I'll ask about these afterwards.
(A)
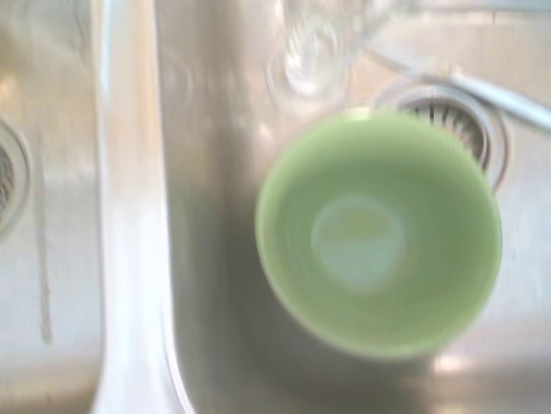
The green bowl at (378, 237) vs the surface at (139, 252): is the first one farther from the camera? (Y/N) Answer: Y
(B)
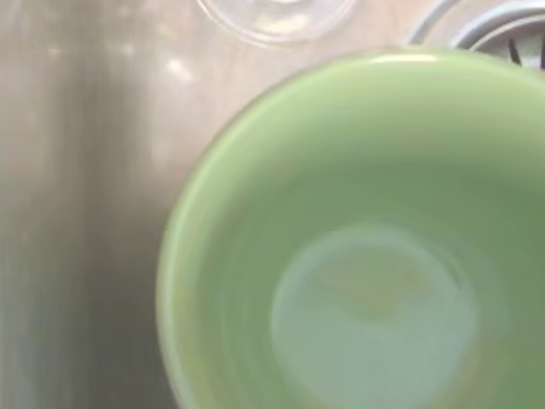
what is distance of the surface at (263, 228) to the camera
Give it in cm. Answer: about 37.1 centimeters
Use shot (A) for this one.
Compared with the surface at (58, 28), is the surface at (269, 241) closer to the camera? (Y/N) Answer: Y
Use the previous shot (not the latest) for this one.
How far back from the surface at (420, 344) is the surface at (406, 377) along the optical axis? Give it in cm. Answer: about 7.6 centimeters
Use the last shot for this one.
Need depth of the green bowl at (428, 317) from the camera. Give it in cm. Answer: about 40.1 centimeters
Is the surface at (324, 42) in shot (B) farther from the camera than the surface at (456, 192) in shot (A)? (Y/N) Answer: Y
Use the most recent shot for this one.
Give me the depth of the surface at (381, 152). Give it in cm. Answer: about 36.8 centimeters
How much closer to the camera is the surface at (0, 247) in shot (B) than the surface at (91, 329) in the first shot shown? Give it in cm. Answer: 17.7 centimeters
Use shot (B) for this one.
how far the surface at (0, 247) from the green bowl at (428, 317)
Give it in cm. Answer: about 21.3 centimeters
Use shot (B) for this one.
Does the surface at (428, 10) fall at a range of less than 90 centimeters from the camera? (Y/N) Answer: Y
